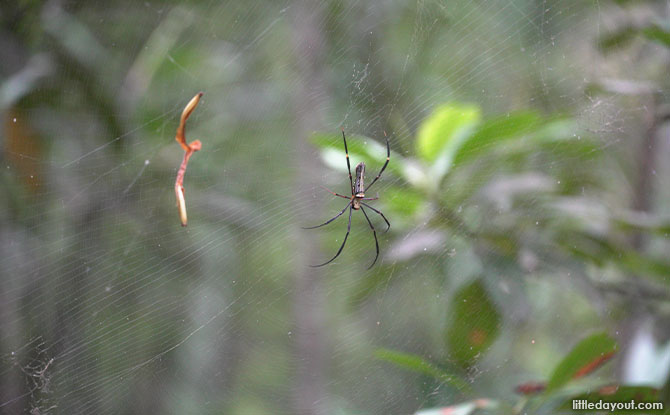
the orange twig @ (186,155) depth	0.442 m.
est. distance the orange twig @ (186,155) to the surface at (71,339)	0.184 m.
Distance (the surface at (81,91), the surface at (53,38))	0.065 m.
camera depth of the surface at (71,339)	0.501 m.
